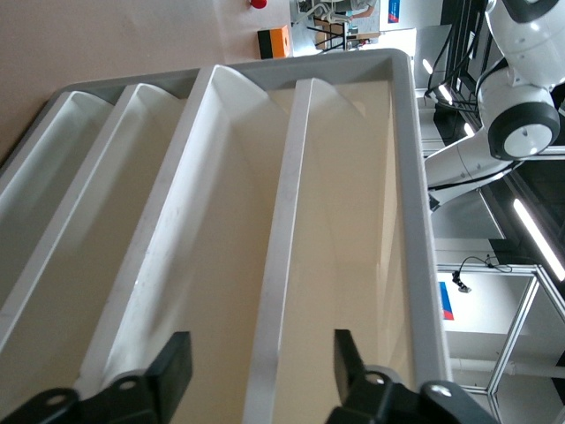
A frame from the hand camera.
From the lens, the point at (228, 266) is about 0.237 meters away.
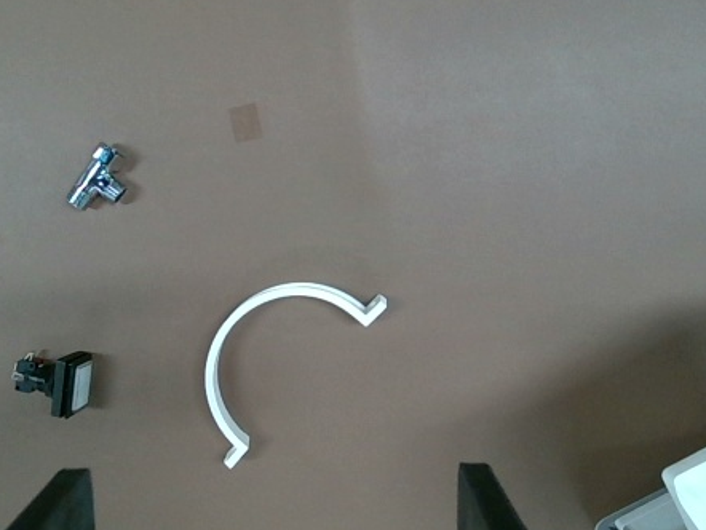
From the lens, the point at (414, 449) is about 0.568 meters away.
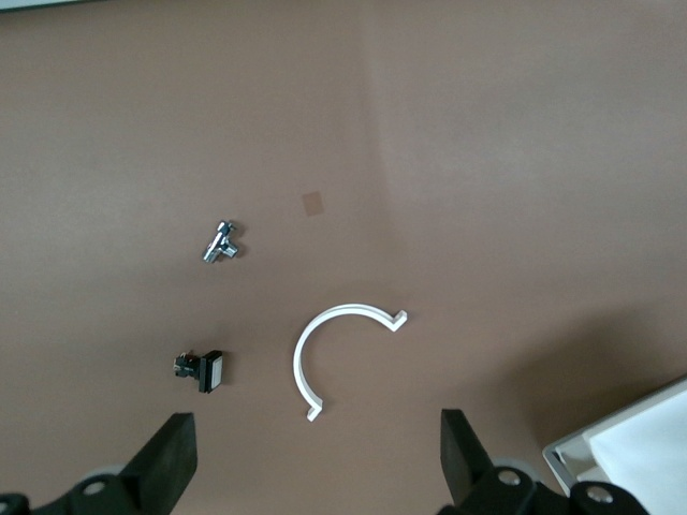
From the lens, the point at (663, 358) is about 0.576 meters away.
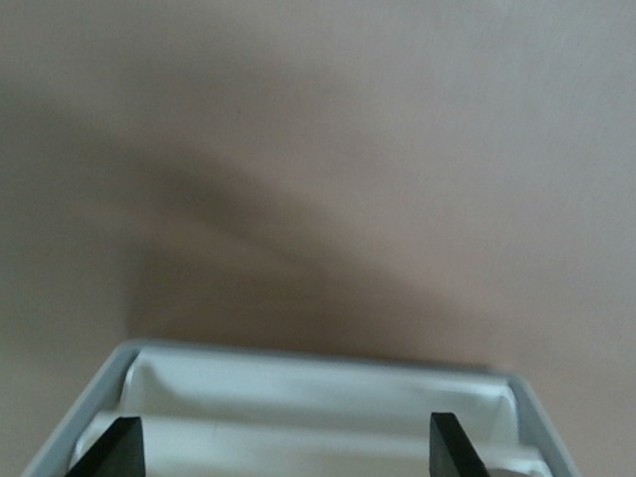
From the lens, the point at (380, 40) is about 0.263 meters away.
